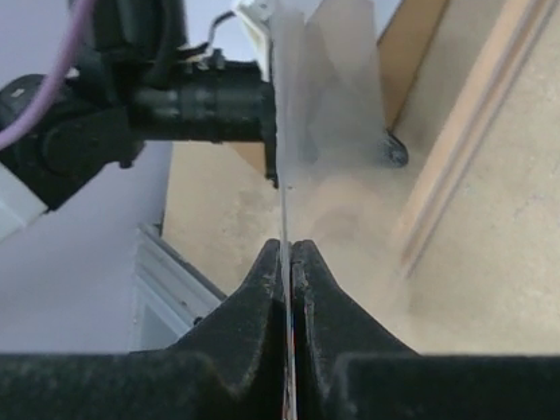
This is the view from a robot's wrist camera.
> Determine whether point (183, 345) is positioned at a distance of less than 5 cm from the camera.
No
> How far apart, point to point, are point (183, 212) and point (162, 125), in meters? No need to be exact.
It's about 0.34 m.
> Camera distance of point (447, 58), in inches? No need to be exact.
The camera is 16 in from point (447, 58).
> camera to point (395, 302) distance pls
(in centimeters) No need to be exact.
The camera is 48 cm from point (395, 302).
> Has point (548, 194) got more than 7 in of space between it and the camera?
Yes
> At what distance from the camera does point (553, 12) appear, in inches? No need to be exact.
The camera is 14 in from point (553, 12).
